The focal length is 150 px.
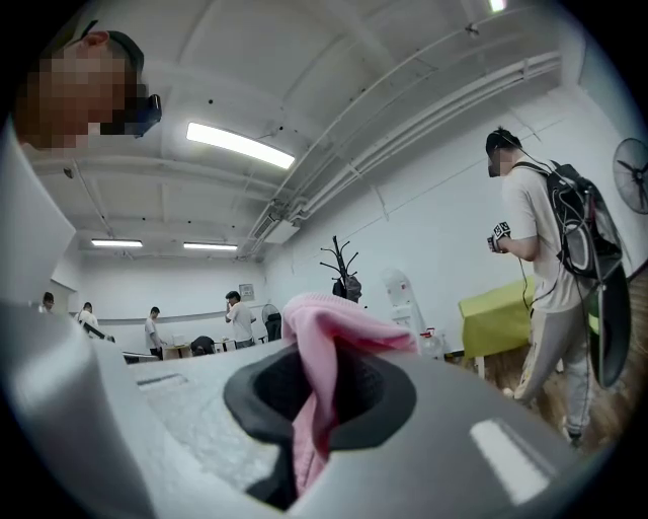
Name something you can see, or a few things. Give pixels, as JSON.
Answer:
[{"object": "pink clothing", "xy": [314, 334]}]

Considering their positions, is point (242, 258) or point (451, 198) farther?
point (242, 258)

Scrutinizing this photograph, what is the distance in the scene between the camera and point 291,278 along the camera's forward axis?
410.9cm

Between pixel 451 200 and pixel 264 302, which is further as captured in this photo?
pixel 264 302

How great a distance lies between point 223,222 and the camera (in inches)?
133.50

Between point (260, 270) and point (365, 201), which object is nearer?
point (365, 201)

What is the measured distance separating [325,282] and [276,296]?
230.9cm

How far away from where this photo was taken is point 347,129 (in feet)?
6.932

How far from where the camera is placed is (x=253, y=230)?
11.532ft

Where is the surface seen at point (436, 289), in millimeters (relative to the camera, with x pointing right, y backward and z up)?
(1458, -1683, -407)

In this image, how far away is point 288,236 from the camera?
3765 millimetres

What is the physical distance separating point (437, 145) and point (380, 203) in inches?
49.30

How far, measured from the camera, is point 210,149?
5.816 ft

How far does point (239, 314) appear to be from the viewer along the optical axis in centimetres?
245.1

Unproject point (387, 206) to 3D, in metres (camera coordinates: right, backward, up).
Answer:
(0.990, -2.207, 0.800)

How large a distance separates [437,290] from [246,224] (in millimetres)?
4292

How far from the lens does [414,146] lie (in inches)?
71.88

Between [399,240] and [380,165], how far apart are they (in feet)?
4.335
